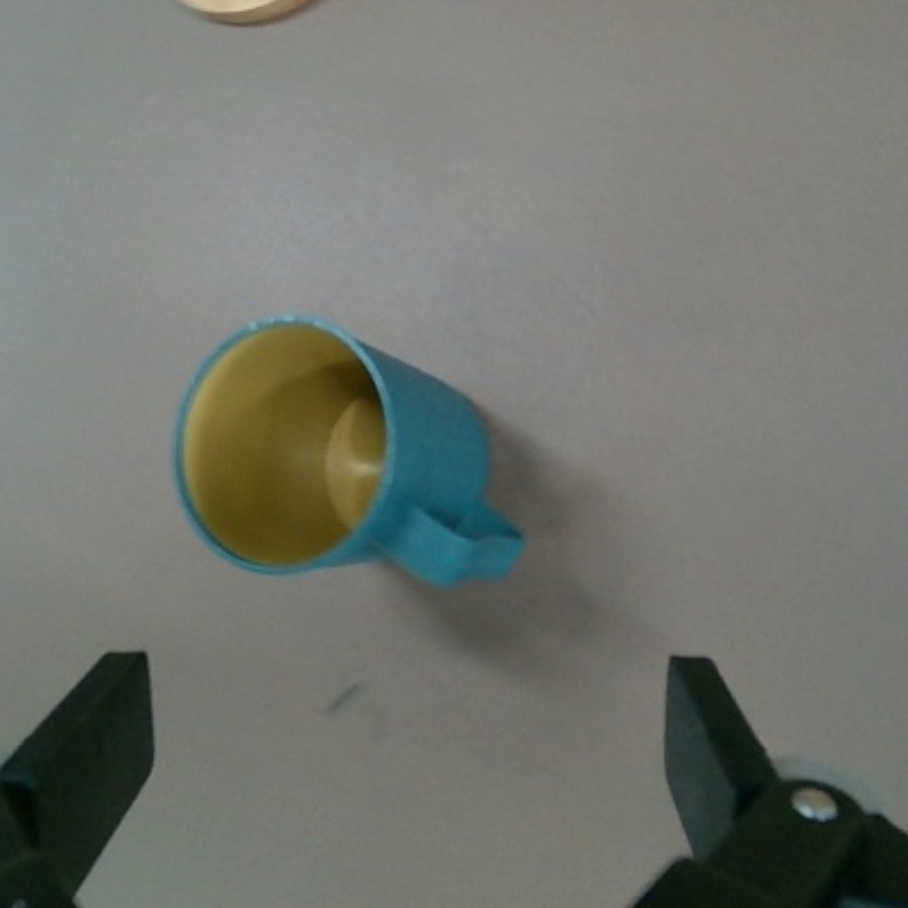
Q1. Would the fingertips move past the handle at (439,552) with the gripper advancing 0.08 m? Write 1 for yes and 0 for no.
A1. 0

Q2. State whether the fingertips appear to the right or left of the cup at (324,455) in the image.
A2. Right.

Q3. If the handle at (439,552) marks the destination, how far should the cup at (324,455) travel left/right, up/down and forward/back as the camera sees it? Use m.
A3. 0.05 m to the right, then 0.02 m down, then 0.09 m back.

